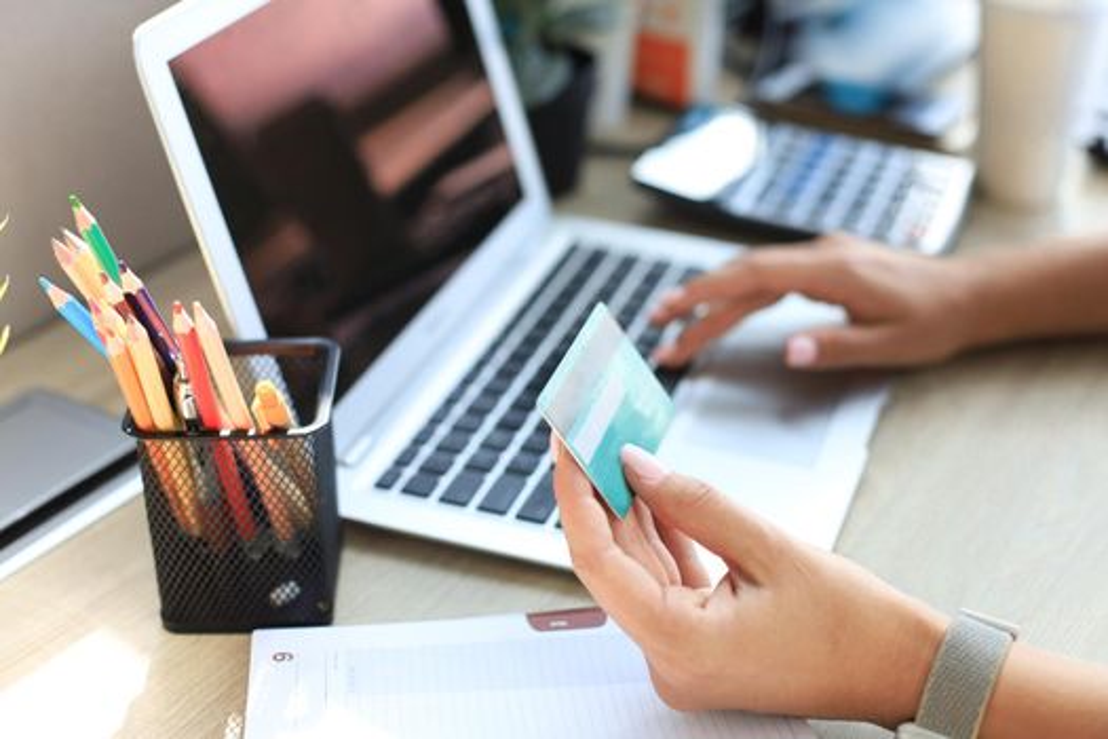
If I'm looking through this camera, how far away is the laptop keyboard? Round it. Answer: 41 in.
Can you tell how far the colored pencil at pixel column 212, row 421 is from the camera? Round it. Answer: 33 in.
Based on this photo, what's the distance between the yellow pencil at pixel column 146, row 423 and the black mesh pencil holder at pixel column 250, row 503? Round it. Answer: 2 in.
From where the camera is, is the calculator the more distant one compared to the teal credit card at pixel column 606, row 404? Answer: Yes.
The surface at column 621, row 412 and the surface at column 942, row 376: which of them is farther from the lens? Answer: The surface at column 942, row 376.
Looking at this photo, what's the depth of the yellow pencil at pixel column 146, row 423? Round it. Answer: 33 in.
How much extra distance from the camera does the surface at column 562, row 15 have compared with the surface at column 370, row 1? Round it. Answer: 7 in.
